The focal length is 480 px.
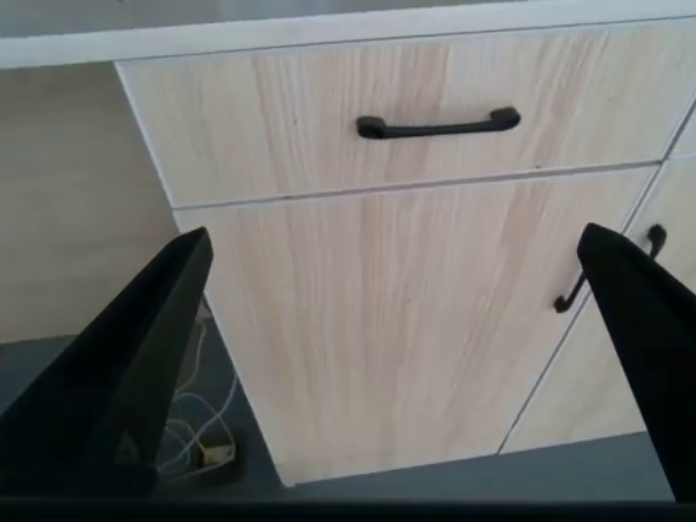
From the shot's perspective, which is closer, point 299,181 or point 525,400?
point 299,181

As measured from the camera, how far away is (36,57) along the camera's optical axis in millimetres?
326

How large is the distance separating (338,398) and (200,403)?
0.56 metres

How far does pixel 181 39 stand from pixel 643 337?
331 millimetres

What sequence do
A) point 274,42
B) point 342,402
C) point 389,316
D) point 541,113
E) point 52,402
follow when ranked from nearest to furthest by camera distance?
point 52,402, point 274,42, point 541,113, point 389,316, point 342,402

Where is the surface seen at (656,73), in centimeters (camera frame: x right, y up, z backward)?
(25.1, 15.3, -37.9)

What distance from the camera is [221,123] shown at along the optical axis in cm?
34.3

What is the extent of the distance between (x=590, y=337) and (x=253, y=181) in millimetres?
586

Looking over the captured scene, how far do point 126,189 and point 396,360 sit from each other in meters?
0.65

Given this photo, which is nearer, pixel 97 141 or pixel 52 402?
pixel 52 402

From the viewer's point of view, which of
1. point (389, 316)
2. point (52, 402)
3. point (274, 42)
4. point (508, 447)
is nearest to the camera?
point (52, 402)

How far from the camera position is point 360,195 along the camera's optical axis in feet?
1.37

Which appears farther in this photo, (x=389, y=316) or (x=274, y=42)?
(x=389, y=316)

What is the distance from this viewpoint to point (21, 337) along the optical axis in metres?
1.28

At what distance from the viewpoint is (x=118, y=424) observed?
0.243 feet

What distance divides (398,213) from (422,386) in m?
0.40

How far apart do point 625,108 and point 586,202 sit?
108 mm

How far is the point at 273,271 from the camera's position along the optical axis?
47.7 centimetres

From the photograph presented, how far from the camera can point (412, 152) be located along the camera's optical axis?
0.39 meters

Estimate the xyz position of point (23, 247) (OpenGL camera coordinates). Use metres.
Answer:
(-0.694, 0.030, -1.043)

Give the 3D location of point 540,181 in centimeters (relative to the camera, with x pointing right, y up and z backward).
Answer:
(18.2, 7.5, -44.6)

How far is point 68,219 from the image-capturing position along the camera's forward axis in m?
1.00

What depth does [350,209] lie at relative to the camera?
1.406 ft
